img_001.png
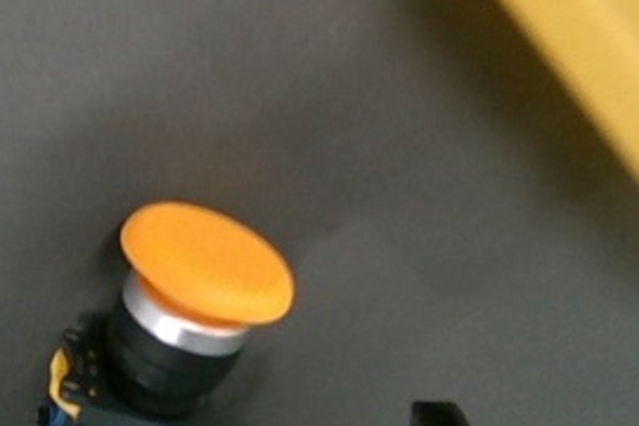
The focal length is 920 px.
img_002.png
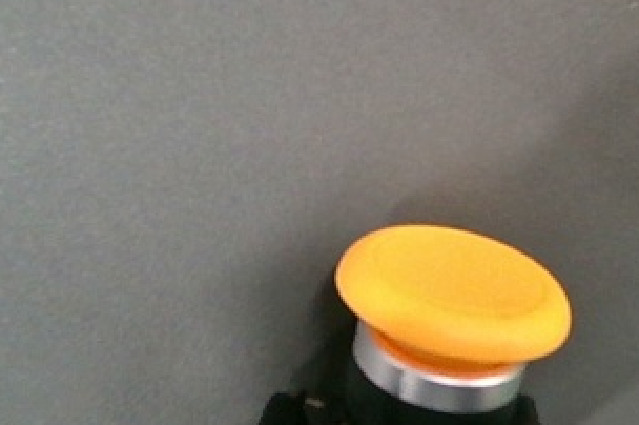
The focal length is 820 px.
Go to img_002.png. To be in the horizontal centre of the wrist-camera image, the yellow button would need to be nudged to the left.
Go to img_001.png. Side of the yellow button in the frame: left.
